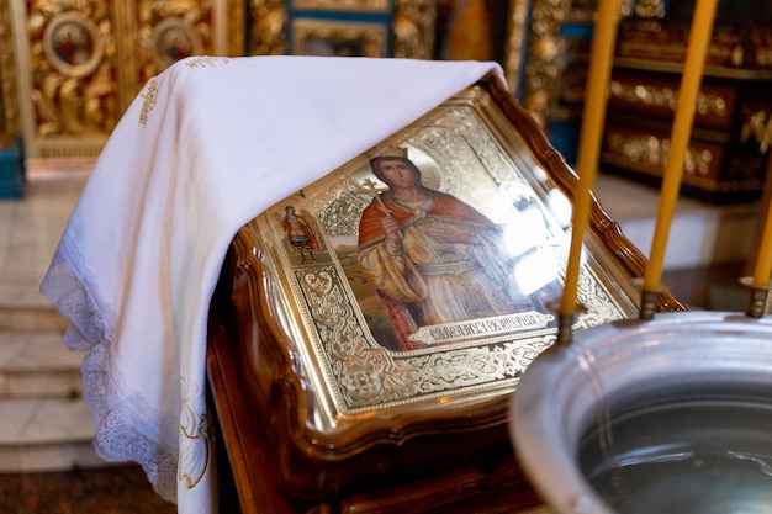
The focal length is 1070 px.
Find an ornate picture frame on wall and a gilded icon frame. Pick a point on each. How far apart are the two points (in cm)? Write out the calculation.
Ornate picture frame on wall: at (73, 43), depth ≈ 301.6 cm
Gilded icon frame: at (347, 295), depth ≈ 104.2 cm
Difference in the image plane ≈ 105.6 cm
Depth difference = 301.6 - 104.2 = 197.4 cm
Total distance = sqrt(difference in the image plane^2 + depth difference^2) = sqrt(105.6^2 + 197.4^2) = 223.9 cm
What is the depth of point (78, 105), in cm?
307.9
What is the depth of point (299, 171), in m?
1.12
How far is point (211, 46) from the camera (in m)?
3.17
